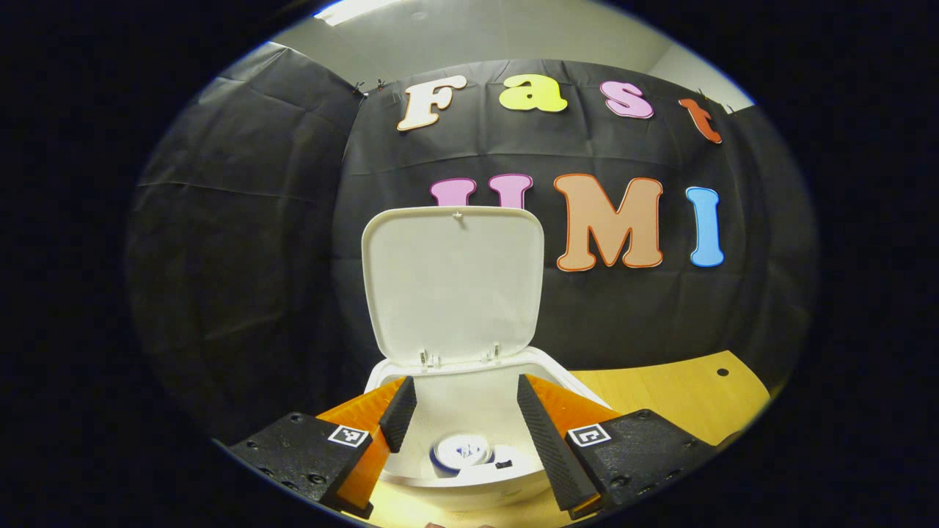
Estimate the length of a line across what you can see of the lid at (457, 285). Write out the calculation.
Physical span: about 17.7 cm
Edges: (364, 285), (541, 285)
Apparent span = 541 - 364 = 177 px
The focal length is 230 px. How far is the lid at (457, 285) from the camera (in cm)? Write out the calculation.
Distance from the camera = focal length * physical span / apparent span = 230 * 17.7 / 177 = 23.0 cm
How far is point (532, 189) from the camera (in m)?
0.561
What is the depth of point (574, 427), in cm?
6.9
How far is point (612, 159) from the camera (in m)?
0.483
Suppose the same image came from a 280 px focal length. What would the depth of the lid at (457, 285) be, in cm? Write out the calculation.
Distance from the camera = focal length * physical span / apparent span = 280 * 17.7 / 177 = 28.0 cm
